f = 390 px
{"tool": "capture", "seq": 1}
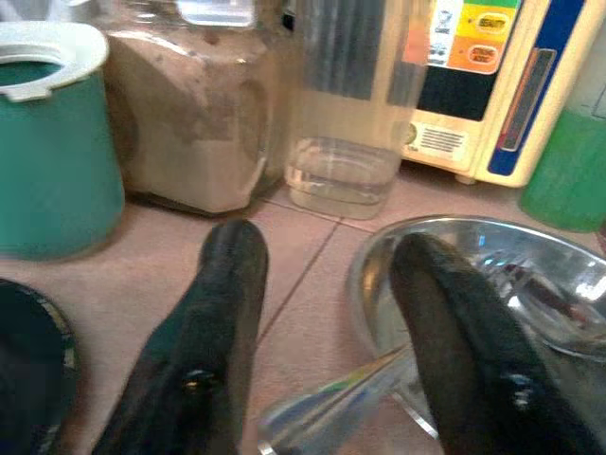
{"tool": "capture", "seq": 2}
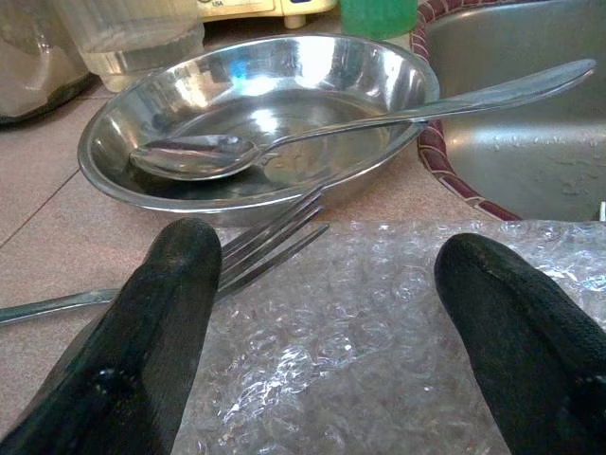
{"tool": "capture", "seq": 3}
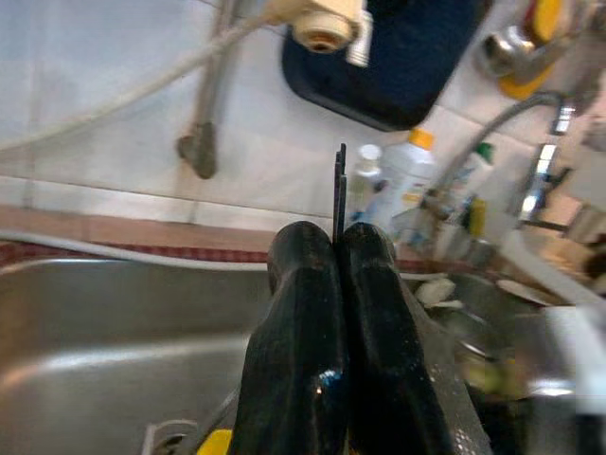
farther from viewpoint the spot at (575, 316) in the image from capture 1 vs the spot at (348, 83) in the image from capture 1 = spot at (348, 83) in the image from capture 1
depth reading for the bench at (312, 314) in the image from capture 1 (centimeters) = 19.7
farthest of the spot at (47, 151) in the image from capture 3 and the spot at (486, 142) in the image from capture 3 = spot at (486, 142) in the image from capture 3
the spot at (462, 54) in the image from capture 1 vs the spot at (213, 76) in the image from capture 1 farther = spot at (462, 54) in the image from capture 1
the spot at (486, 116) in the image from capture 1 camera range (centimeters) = 27.3
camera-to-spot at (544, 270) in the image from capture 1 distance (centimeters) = 21.6
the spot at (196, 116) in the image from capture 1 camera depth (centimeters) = 21.1
